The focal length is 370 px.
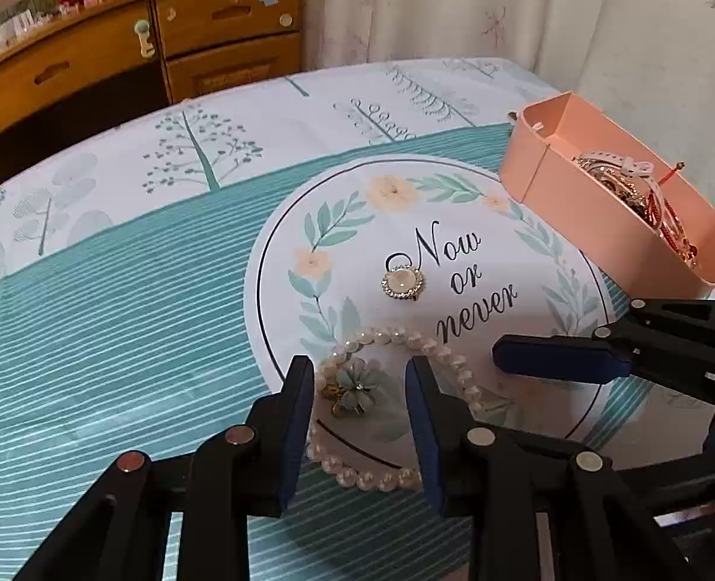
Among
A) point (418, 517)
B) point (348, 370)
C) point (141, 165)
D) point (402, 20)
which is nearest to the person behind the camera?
point (418, 517)

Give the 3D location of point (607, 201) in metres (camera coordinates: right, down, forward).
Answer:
(0.143, -0.049, 0.168)

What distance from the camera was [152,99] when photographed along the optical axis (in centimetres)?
64.9

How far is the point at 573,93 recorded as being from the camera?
24.3cm

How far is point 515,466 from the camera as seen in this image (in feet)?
0.222

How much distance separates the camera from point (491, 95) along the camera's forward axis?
0.316 metres

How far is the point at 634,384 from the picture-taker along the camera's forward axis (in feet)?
0.497

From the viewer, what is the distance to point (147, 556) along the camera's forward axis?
1.80 inches

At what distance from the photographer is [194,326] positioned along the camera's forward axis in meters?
0.154

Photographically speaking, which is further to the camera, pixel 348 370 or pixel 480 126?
pixel 480 126

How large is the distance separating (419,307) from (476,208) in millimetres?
84

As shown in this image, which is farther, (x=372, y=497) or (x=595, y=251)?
(x=595, y=251)

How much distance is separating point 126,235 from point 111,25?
0.671 meters

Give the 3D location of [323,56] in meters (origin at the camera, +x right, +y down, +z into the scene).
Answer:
(-0.077, -0.534, 0.708)

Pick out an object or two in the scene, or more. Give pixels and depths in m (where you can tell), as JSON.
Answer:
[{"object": "pink tray", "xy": [582, 205], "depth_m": 0.184}, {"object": "tablecloth", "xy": [89, 323], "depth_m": 0.148}, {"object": "green flower charm", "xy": [352, 389], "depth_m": 0.145}, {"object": "pearl bracelet", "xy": [391, 407]}, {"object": "small round brooch", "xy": [402, 282], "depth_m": 0.176}]

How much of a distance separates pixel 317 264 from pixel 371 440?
0.087 meters

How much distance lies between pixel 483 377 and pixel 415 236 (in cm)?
8.4

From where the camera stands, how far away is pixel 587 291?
0.184 metres
